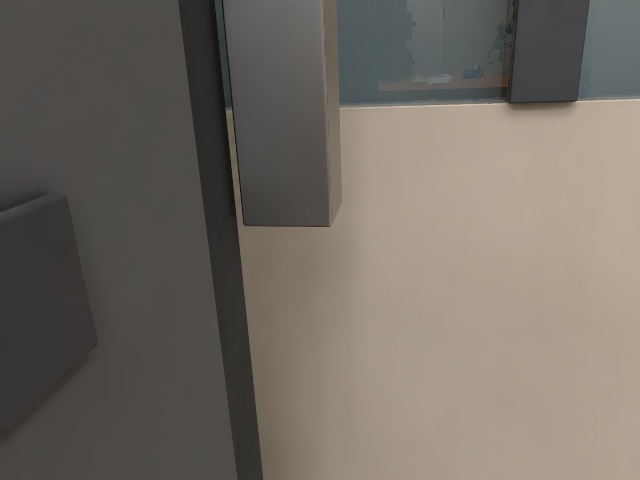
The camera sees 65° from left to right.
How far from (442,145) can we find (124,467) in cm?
49.6

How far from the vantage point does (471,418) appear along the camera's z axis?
706mm

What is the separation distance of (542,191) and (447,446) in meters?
0.39

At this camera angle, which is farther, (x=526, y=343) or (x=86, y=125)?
(x=526, y=343)

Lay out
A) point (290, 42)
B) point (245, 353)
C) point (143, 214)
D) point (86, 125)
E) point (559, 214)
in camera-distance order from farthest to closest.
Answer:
point (559, 214)
point (245, 353)
point (290, 42)
point (143, 214)
point (86, 125)

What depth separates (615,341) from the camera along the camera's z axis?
2.080ft

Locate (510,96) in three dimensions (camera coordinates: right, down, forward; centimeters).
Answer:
(20.9, -15.7, 54.9)

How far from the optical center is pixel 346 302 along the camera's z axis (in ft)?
2.21

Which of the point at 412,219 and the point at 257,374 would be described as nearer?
the point at 412,219

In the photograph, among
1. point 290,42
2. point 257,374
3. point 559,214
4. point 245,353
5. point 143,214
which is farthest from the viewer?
point 257,374

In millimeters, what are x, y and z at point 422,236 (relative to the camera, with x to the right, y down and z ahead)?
(129, -4, 627)

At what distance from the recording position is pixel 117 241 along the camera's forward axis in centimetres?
17.8

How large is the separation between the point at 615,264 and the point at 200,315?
0.54m

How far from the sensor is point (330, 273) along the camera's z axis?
664mm

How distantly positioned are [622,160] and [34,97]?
598 mm

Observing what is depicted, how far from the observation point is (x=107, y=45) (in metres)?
0.17

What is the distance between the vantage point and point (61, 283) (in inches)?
5.45

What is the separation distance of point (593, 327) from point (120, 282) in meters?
0.62

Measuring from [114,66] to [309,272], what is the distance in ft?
1.67

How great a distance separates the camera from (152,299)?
0.20m

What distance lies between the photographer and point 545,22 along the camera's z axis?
1.703 feet

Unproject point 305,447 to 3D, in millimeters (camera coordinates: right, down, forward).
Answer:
(-22, 320, 770)

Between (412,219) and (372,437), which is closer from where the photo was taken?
(412,219)
